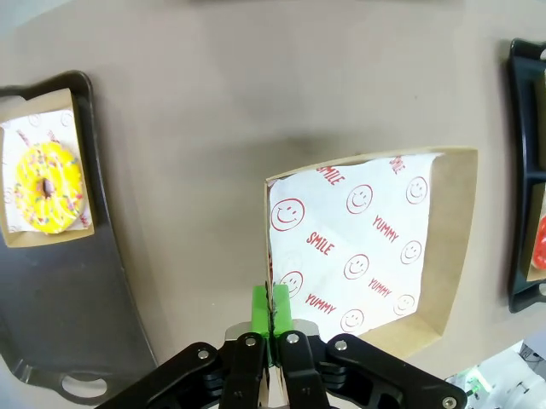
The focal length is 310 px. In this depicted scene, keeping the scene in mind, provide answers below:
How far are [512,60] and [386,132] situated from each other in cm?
21.0

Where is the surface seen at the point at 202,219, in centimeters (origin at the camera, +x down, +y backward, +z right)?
(1.1, -30.3, -7.0)

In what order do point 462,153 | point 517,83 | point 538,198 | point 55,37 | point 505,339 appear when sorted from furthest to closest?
1. point 505,339
2. point 538,198
3. point 517,83
4. point 55,37
5. point 462,153

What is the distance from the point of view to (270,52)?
27.4cm

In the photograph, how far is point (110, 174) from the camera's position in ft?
0.937

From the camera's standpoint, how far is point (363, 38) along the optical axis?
10.90 inches

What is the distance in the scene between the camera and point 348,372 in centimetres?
8.8

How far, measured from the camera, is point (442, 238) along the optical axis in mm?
183

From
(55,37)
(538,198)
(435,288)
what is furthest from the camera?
(538,198)

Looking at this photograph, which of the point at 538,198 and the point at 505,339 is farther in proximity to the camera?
the point at 505,339

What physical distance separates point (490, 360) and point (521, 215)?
474 millimetres

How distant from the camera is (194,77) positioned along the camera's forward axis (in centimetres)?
27.4

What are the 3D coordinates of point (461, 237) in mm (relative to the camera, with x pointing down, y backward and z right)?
(19, -174, 123)

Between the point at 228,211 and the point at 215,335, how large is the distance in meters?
0.147

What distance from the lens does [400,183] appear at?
168mm

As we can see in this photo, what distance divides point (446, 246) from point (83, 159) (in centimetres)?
31.9

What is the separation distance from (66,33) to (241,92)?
21.9cm

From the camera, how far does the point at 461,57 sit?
0.287 metres

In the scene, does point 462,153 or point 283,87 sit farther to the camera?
point 283,87

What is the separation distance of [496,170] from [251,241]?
1.043 feet

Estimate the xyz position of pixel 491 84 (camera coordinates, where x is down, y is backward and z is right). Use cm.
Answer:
(-15.5, -29.6, 27.5)

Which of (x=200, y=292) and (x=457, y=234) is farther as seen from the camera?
(x=200, y=292)

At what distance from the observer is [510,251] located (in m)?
0.346
